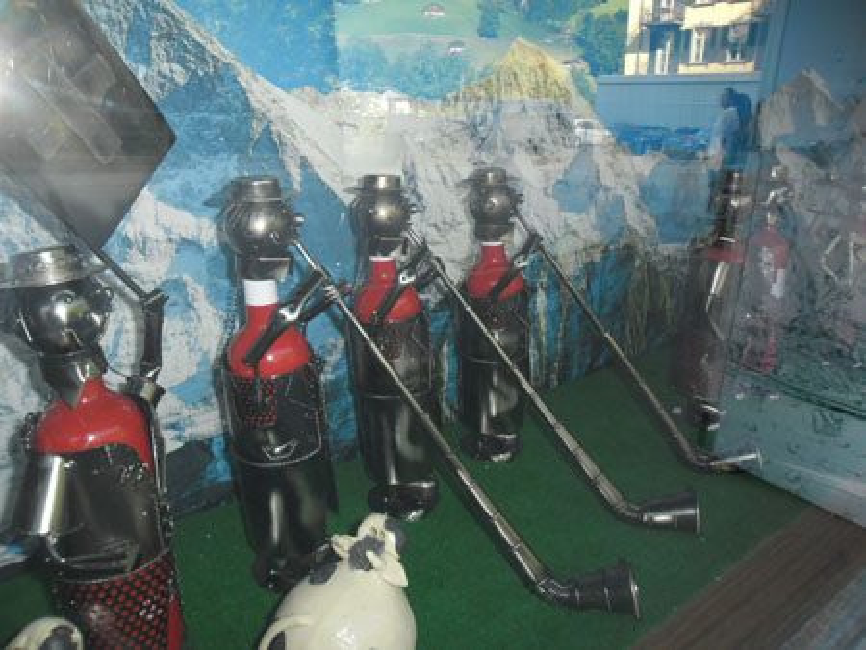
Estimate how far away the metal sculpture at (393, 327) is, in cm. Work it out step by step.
Opposite edges: (368, 174), (410, 521)
True span ≈ 40.1 cm
Span in pixels = √((410 - 368)² + (521 - 174)²) = 350 px
Focal length ≈ 680 px
Depth = focal length · true span / span in pixels = 680 · 40.1 / 350 = 77.9 cm
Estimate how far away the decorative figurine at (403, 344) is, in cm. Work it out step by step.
Opposite edges: (368, 174), (411, 520)
True span ≈ 40.0 cm
Span in pixels = √((411 - 368)² + (520 - 174)²) = 349 px
Depth = focal length · true span / span in pixels = 680 · 40.0 / 349 = 77.9 cm
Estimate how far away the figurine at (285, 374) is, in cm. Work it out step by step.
Opposite edges: (243, 177), (295, 584)
True span ≈ 38.7 cm
Span in pixels = √((295 - 243)² + (584 - 177)²) = 410 px
Depth = focal length · true span / span in pixels = 680 · 38.7 / 410 = 64.2 cm
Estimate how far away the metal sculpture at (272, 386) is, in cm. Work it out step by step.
Opposite edges: (244, 176), (296, 582)
True span ≈ 38.6 cm
Span in pixels = √((296 - 244)² + (582 - 176)²) = 409 px
Depth = focal length · true span / span in pixels = 680 · 38.6 / 409 = 64.2 cm
